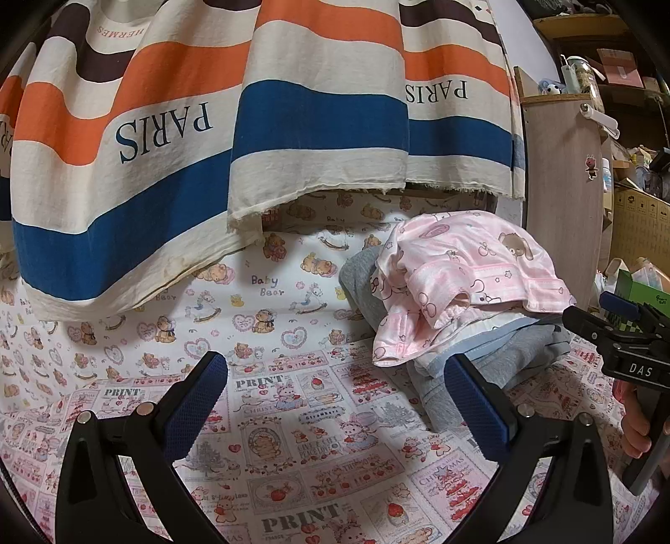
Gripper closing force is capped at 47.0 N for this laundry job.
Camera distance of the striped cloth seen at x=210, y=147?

223 mm.

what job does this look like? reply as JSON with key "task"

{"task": "handling or tidying a pile of clothes on a bed"}

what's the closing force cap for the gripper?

The gripper closing force is capped at 47.0 N.

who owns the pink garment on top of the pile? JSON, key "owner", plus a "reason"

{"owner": null, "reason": "can't tell ownership from the photo"}

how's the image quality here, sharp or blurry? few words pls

mostly sharp, wide-angle distortion

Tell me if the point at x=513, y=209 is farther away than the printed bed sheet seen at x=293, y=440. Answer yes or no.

Yes.

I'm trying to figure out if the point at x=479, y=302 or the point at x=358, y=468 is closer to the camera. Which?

The point at x=358, y=468.

